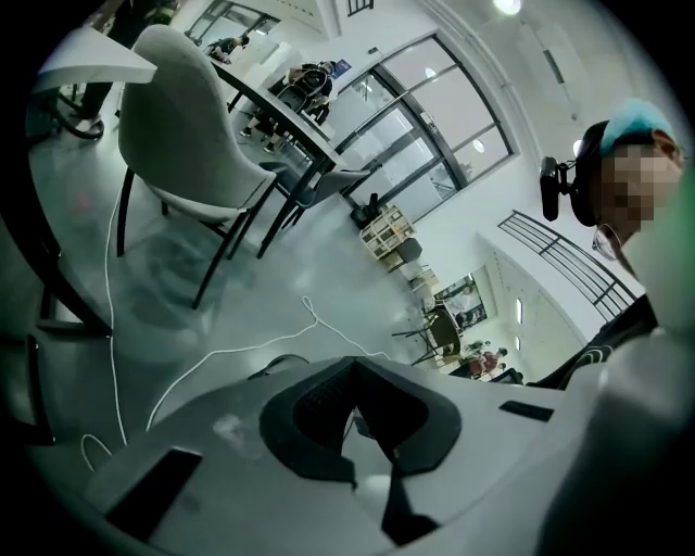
[request] In the actual world, the point at x=450, y=194 is how far from the point at x=477, y=311 (meters)? Round it. Reply in plain English.
[reply] Estimated: 4.7 m.
[request] Measured from the camera, is the point at x=428, y=251 farther than the point at x=212, y=367? Reply YES or NO.
[reply] YES
[request] Next, the distance between the point at x=212, y=367 and the point at x=384, y=201. In meters, please. Round it. Reply in plain English.
[reply] approx 4.2 m
[request] Work out how far the point at x=477, y=311 is from the camera's viewpoint. In meters, please. Round it. Reply in plain English.
[reply] It's roughly 5.5 m from the lens.
